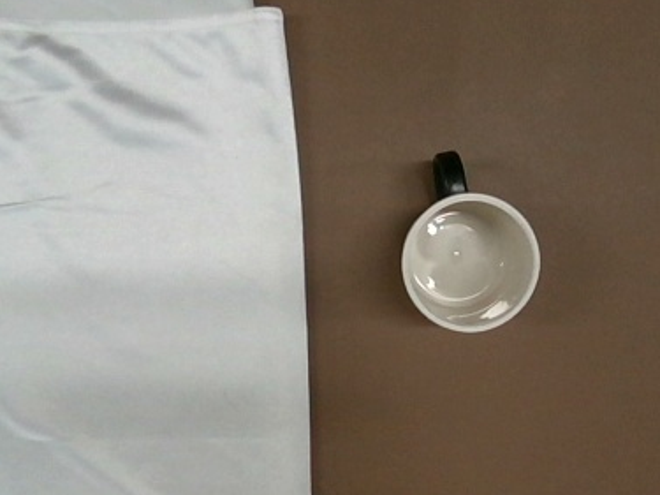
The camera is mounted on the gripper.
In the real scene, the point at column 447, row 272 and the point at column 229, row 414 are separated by 0.216 m, point to point.
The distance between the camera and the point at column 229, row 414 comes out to 0.563 m.
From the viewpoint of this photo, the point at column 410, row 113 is 0.542 m away.
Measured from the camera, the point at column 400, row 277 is 0.550 m away.
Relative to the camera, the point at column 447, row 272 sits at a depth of 0.545 m.
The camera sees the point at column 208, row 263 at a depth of 0.558 m.
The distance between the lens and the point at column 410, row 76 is 0.541 m.
